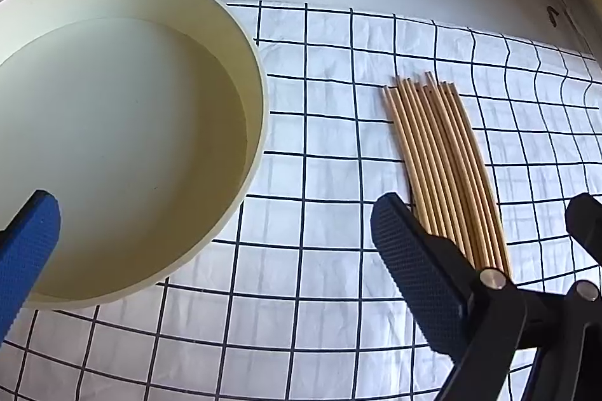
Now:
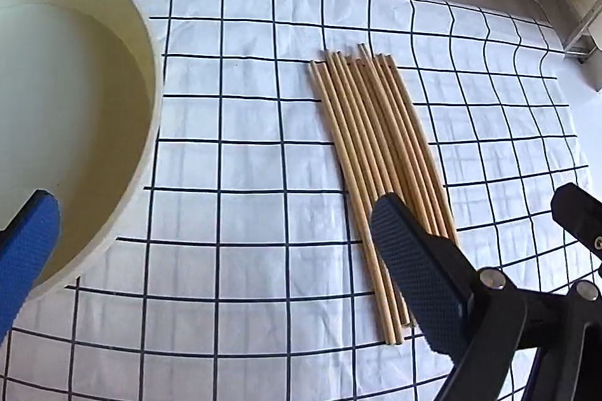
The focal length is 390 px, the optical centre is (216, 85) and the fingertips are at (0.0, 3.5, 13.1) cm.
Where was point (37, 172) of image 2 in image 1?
[130, 177]
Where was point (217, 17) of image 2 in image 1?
[300, 41]
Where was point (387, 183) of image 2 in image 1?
[449, 198]
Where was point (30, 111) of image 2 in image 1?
[127, 119]
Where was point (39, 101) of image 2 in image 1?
[136, 110]
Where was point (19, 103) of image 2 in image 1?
[115, 111]
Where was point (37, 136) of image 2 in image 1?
[134, 144]
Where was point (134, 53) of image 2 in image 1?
[229, 70]
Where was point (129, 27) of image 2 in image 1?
[226, 46]
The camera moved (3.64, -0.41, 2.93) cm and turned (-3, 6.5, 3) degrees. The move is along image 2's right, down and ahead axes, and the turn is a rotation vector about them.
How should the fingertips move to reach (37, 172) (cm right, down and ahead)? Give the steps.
Same point in image 1: (130, 177)
Lens distortion: too large to triangulate
Estimated depth ≈ 24.8 cm
Right of the camera ≈ -12.5 cm
Down from the camera ≈ 6.1 cm
From the fingertips = (right, down, depth) - fingertips = (-12.5, 6.1, 24.8) - (0.0, 3.5, 13.1) = (-12.5, 2.6, 11.7) cm
Between the fingers? no
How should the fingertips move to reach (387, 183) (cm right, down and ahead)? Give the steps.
Same point in image 1: (449, 198)
Lens distortion: too large to triangulate
Estimated depth ≈ 27.2 cm
Right of the camera ≈ 13.1 cm
Down from the camera ≈ 7.5 cm
From the fingertips = (right, down, depth) - fingertips = (13.1, 7.5, 27.2) - (0.0, 3.5, 13.1) = (13.1, 4.0, 14.1) cm
Between the fingers? no
